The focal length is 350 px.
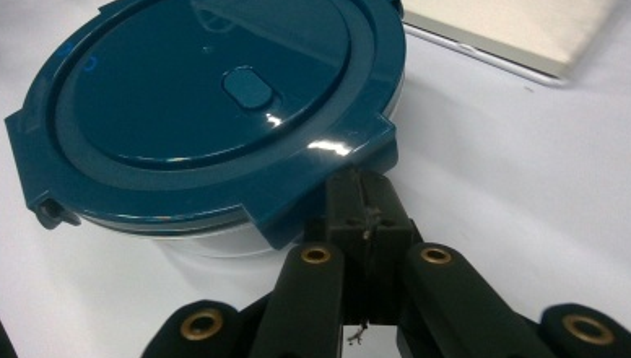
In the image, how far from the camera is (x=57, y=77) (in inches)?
5.31

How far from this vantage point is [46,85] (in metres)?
0.131

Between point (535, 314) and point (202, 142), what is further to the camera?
point (535, 314)

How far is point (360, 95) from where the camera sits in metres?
0.099

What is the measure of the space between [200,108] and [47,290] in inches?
5.15

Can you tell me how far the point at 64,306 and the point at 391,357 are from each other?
144 mm

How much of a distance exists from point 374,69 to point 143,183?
72 millimetres

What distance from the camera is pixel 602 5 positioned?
0.665 feet

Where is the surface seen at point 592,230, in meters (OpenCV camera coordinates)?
(0.117, 0.022, 0.146)

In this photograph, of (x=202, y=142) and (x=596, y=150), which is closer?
(x=202, y=142)

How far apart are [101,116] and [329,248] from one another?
86mm

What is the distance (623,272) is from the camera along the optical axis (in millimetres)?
135

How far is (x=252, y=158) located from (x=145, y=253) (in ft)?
0.353

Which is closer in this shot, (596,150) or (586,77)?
(596,150)

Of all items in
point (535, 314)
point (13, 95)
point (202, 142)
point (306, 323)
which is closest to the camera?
point (306, 323)

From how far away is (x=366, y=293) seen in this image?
75mm

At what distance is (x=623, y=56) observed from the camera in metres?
0.199

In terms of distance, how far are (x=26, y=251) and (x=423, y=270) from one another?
20.1cm

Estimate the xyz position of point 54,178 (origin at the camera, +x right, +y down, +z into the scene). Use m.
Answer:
(-0.071, 0.000, 0.096)

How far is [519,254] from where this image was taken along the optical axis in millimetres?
145

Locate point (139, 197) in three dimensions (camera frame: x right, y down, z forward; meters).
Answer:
(-0.044, 0.005, 0.089)

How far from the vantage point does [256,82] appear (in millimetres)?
106

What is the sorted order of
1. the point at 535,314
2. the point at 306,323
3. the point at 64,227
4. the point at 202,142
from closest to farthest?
the point at 306,323
the point at 202,142
the point at 535,314
the point at 64,227
